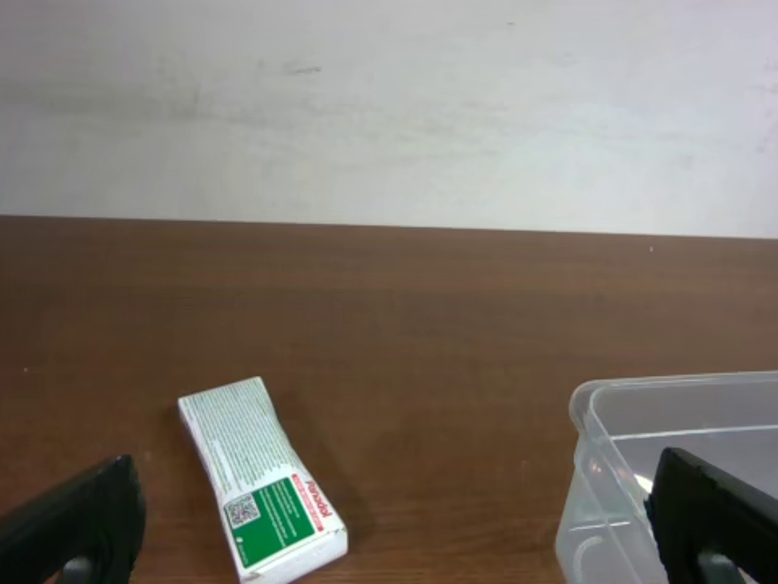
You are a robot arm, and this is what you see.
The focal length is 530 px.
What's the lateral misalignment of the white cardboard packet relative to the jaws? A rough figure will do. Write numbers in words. Two inches left.
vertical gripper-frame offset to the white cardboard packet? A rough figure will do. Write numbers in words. Five inches down.
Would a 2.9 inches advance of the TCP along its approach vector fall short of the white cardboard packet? Yes.
